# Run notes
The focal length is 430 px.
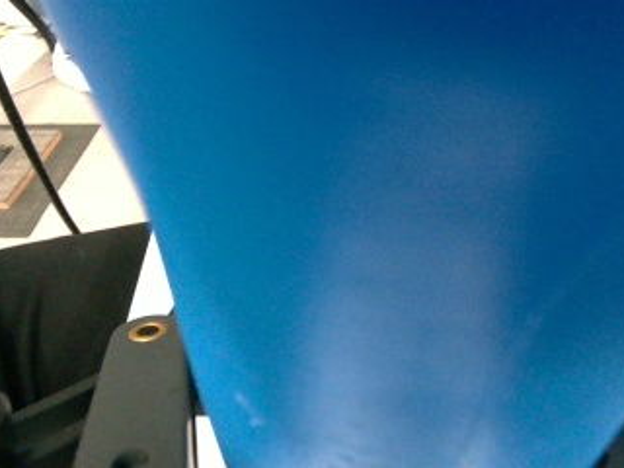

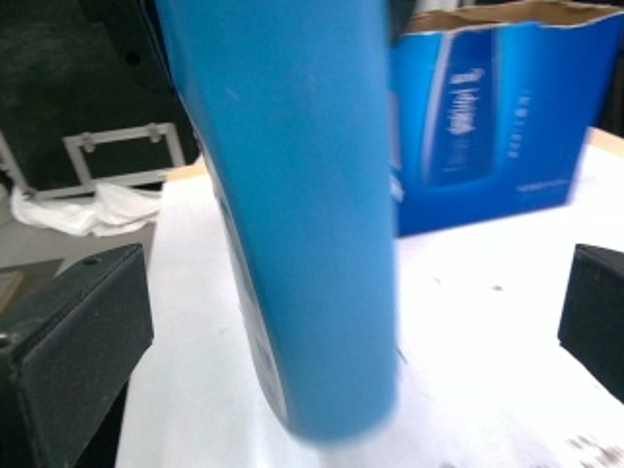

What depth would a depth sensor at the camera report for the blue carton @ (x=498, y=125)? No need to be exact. Roughly 0.33 m
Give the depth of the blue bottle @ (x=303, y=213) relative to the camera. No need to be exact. Roughly 0.09 m
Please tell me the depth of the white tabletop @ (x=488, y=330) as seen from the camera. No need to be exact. Roughly 0.27 m
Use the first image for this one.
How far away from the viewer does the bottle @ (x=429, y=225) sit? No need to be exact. Roughly 0.04 m
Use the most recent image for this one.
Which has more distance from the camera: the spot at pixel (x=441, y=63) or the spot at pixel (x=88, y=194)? The spot at pixel (x=88, y=194)
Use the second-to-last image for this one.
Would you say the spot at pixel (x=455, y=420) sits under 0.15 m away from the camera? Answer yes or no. Yes
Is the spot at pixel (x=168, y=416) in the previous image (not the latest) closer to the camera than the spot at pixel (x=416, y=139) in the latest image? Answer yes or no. Yes
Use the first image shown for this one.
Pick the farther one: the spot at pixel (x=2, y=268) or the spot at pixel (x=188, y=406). The spot at pixel (x=2, y=268)
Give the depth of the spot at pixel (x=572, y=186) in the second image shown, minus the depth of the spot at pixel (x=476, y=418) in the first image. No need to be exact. 0.32 m
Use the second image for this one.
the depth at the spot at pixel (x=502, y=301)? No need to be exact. Roughly 0.29 m
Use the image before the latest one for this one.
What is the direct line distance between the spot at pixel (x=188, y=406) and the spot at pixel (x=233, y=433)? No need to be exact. Roughly 0.01 m
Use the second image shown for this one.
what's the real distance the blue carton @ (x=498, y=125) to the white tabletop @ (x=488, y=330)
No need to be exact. Roughly 0.16 m
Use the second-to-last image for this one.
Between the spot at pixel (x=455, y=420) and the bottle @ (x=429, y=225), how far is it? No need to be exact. Roughly 0.03 m
